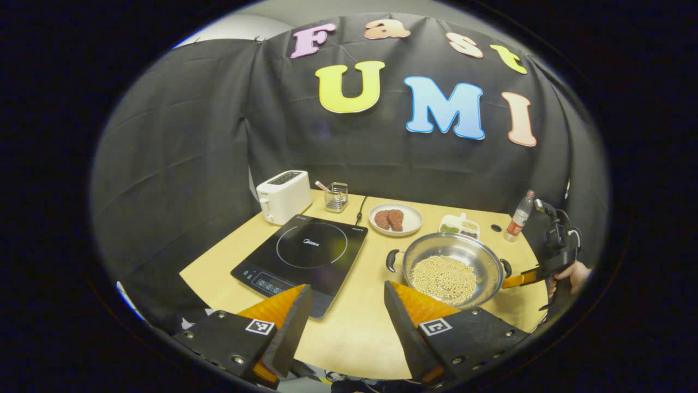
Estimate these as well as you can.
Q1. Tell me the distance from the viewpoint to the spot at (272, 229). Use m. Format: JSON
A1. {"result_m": 0.634}

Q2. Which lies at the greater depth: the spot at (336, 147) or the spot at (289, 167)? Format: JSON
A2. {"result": "spot at (289, 167)"}

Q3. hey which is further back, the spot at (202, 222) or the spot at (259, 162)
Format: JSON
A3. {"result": "spot at (259, 162)"}

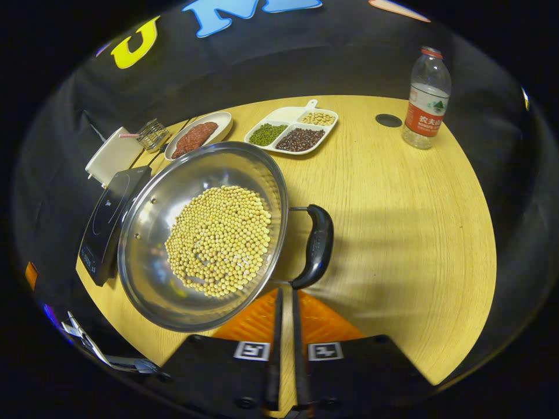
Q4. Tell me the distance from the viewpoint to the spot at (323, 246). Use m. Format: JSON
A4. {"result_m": 0.139}

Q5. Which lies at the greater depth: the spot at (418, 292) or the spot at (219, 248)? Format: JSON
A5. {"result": "spot at (219, 248)"}

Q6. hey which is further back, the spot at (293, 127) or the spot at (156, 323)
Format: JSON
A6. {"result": "spot at (293, 127)"}

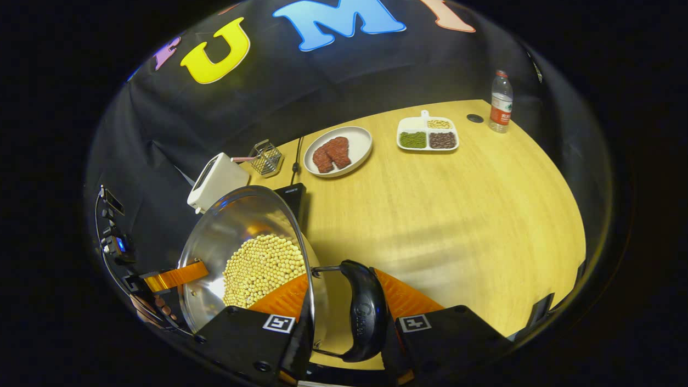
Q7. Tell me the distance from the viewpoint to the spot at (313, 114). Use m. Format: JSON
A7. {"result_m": 0.594}

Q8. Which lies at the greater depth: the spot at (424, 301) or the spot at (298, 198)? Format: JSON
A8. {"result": "spot at (298, 198)"}

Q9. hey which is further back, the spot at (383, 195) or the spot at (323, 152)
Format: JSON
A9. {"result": "spot at (323, 152)"}

